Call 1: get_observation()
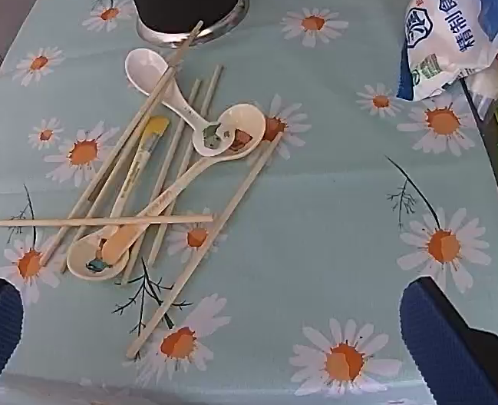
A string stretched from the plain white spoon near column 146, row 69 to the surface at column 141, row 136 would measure 2.8 inches.
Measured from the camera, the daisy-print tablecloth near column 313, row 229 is 12.2 inches away.
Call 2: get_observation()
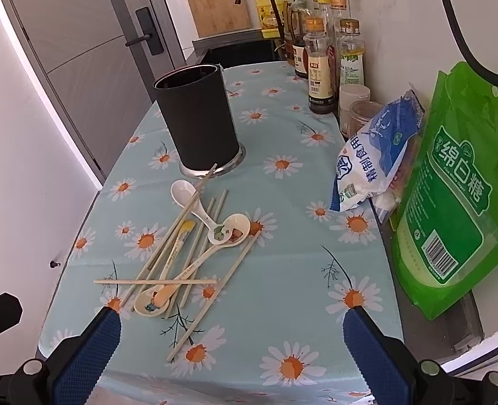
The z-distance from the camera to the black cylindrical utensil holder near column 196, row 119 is 15.3 inches.
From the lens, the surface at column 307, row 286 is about 11.5 inches away.
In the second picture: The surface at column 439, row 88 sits 7.7 inches from the camera.
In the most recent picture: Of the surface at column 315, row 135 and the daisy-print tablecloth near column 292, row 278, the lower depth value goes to the daisy-print tablecloth near column 292, row 278.
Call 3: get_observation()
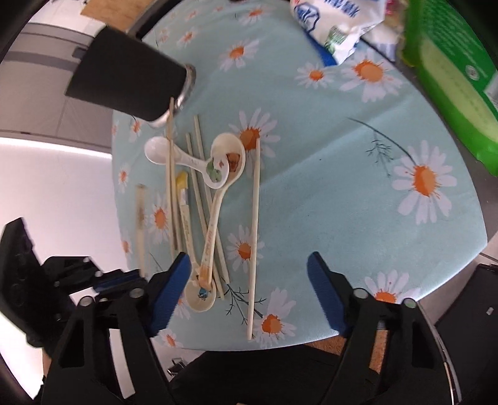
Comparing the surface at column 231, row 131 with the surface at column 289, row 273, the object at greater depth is the surface at column 231, row 131.
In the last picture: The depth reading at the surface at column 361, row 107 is 4.7 inches.
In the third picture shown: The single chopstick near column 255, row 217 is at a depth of 6.5 inches.
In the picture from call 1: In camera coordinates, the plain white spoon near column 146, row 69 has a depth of 15.8 inches.
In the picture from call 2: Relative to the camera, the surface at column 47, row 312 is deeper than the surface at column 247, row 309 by 39.0 inches.
